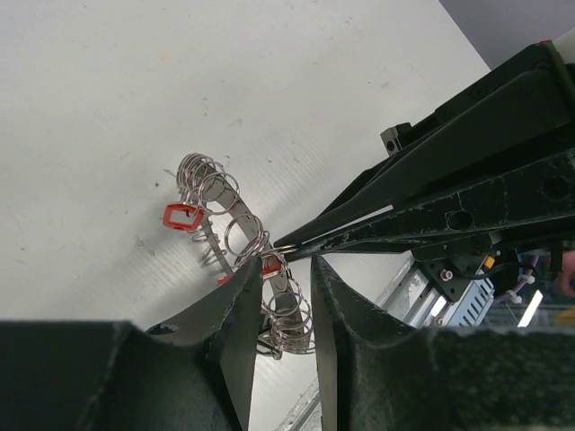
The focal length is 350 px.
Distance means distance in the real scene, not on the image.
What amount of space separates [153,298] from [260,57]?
10.68 inches

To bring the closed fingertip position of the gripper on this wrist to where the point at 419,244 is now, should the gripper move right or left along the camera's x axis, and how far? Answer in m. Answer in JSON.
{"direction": "right", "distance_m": 0.071}

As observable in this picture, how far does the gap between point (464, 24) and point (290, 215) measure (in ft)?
1.563

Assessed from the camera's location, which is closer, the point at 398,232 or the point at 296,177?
the point at 398,232

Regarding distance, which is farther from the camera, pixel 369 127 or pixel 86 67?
pixel 369 127

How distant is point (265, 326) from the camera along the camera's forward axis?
19.9 cm

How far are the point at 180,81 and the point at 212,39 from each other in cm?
6.3

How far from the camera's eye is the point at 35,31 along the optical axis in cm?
29.9

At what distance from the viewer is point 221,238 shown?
1.069 feet

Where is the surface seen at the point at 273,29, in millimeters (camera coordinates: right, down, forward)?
(-16, -215, 396)

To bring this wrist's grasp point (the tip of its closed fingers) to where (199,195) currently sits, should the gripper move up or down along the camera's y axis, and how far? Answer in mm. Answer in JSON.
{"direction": "up", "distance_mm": 31}

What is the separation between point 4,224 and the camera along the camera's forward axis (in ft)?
0.864

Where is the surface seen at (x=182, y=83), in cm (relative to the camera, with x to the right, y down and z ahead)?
(-10.2, -13.2, 34.1)

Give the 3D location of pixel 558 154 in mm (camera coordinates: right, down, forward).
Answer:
(92, -22, 118)

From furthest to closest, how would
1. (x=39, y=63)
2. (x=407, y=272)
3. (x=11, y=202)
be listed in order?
(x=407, y=272) → (x=39, y=63) → (x=11, y=202)

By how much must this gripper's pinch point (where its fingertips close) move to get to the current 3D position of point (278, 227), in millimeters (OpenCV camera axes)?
(-9, -10, 200)

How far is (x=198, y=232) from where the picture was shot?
317mm

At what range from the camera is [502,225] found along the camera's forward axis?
0.132 meters

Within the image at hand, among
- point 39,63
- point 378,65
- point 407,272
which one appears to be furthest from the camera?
point 378,65

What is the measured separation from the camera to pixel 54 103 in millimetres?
294

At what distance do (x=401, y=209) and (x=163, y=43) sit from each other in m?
0.307

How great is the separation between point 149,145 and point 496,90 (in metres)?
0.278

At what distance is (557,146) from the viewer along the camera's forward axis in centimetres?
12.3

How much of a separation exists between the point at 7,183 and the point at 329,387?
0.997 feet

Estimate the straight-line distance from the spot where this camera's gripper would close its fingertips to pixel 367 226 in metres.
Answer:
0.038

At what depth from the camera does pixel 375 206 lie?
0.498 ft
